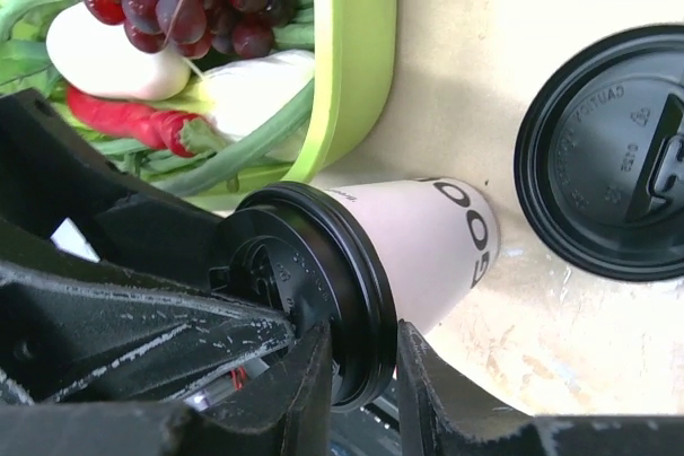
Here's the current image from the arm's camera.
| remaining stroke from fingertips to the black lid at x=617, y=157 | 7.0 cm. |
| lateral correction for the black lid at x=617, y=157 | Right. |
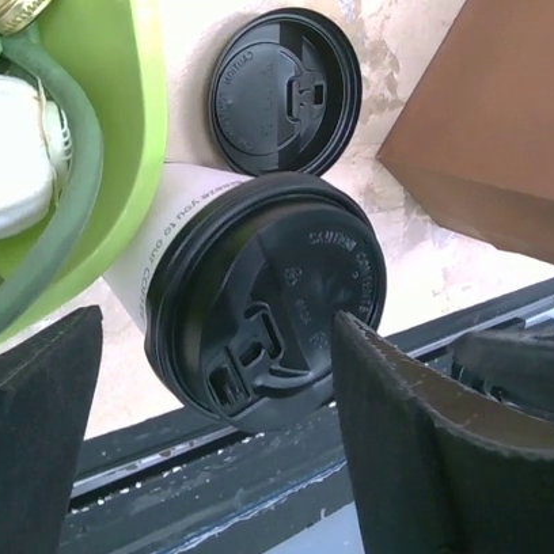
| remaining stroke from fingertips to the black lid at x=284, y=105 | 16.1 cm. |
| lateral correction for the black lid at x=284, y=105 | Right. |
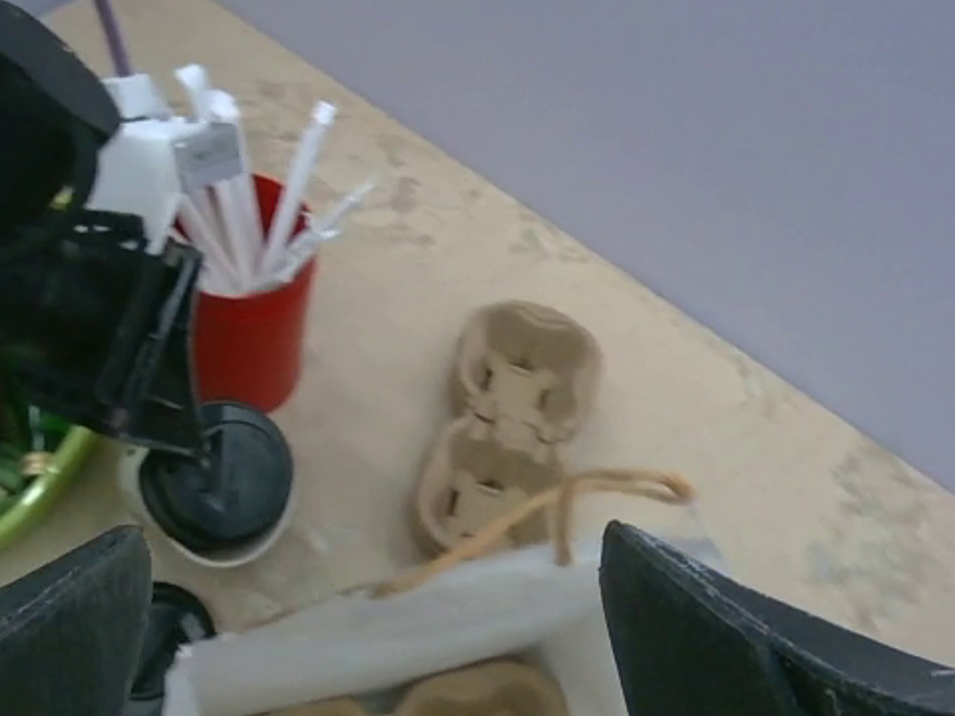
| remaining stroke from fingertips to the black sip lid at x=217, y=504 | 17.4 cm. |
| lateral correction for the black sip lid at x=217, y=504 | Left. |
